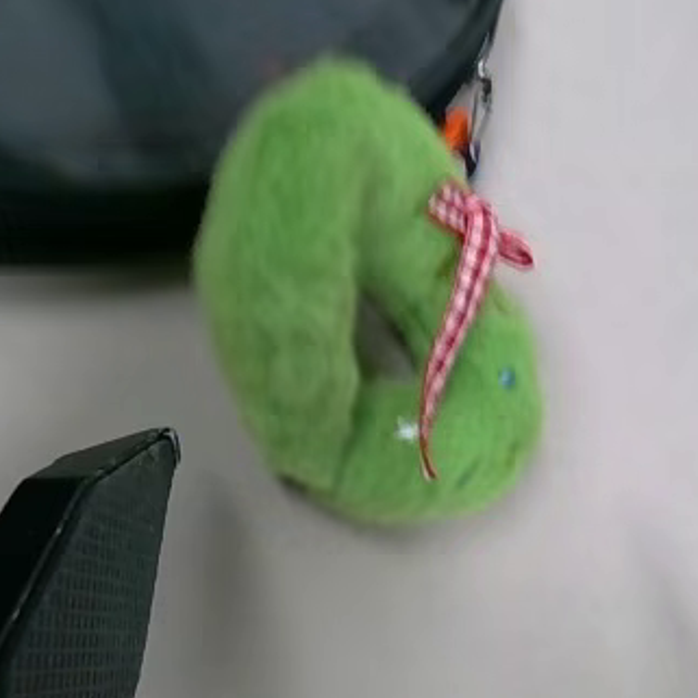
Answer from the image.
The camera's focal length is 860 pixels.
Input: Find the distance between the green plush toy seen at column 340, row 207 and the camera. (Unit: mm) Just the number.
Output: 124
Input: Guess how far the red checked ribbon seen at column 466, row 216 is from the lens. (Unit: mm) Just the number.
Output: 140
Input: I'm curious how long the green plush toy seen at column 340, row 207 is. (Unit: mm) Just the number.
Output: 74
